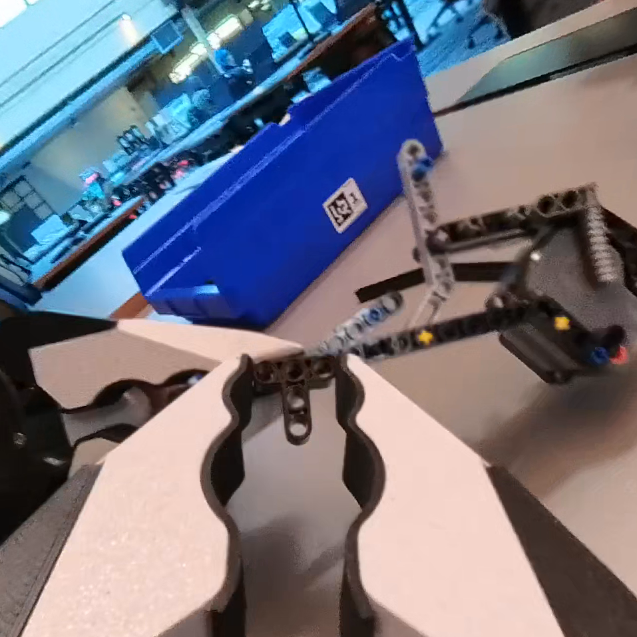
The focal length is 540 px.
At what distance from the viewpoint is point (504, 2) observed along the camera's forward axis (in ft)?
7.880

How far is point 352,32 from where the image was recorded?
11.771 ft

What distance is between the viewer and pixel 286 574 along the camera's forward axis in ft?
0.708

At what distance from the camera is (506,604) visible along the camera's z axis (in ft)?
0.217

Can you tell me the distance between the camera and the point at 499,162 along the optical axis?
1.512ft

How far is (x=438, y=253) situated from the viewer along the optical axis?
18.8cm
